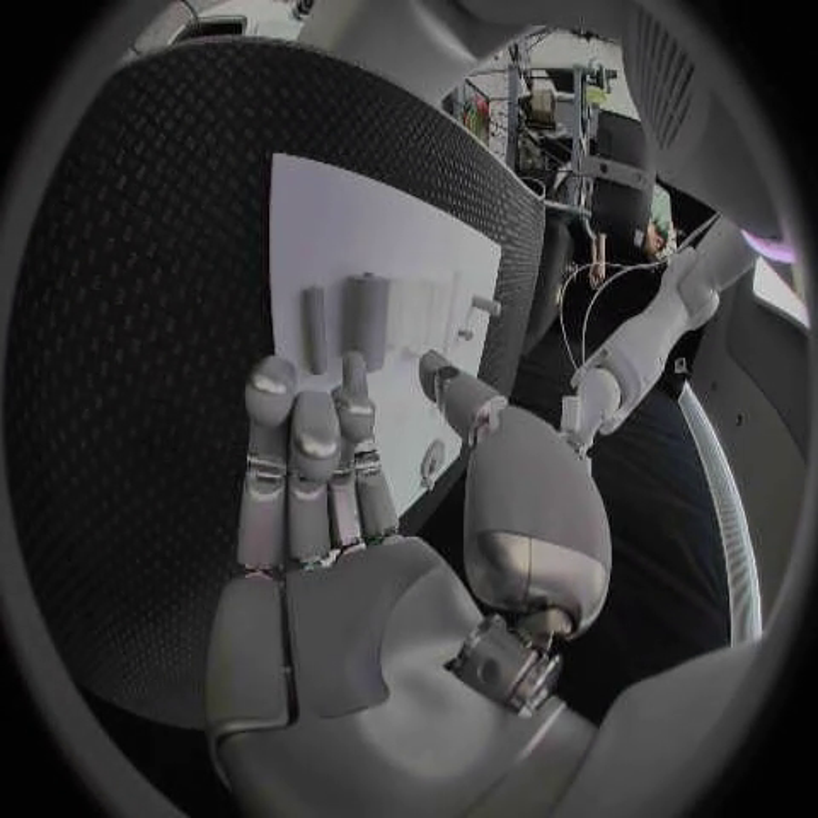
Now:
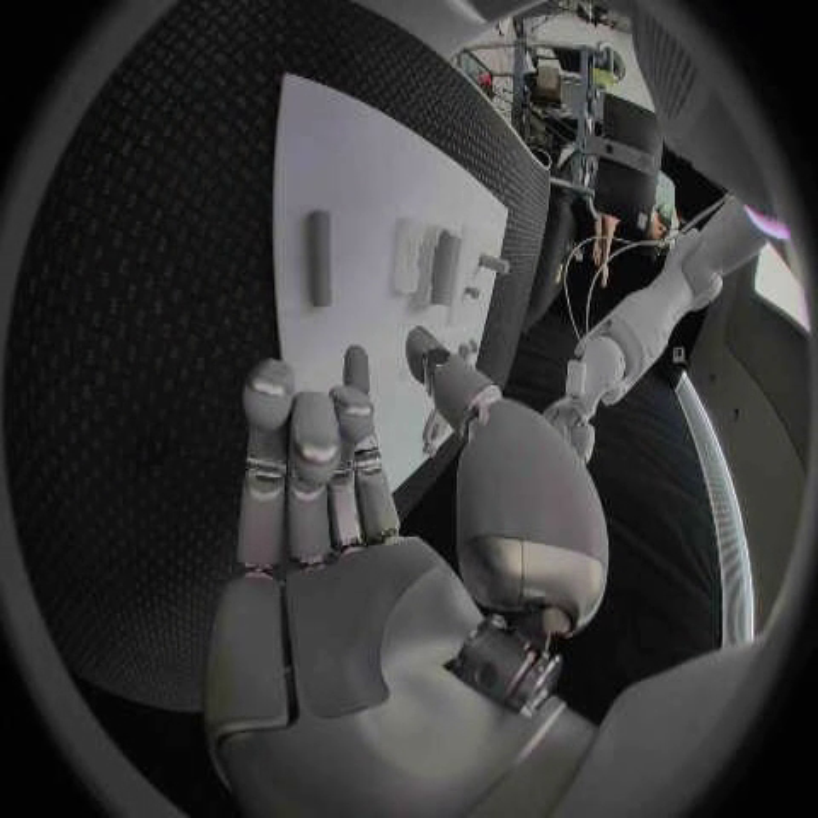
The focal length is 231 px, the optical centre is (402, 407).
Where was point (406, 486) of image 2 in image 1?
[405, 517]
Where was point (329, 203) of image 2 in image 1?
[322, 274]
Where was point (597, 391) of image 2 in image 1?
[593, 423]
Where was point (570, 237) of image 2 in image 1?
[568, 257]
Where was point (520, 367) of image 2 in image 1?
[521, 389]
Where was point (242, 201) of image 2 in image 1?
[243, 280]
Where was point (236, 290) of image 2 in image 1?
[241, 360]
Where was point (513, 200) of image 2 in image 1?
[507, 235]
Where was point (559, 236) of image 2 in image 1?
[558, 256]
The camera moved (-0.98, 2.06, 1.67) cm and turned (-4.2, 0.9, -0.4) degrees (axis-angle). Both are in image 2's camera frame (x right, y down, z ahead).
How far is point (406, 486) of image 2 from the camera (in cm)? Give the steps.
In image 1: (405, 517)
Lens distortion: too large to triangulate
Depth by eye ≈ 43.0 cm
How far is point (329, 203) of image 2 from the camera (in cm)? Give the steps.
In image 1: (322, 274)
Lens distortion: too large to triangulate
Depth by eye ≈ 12.6 cm
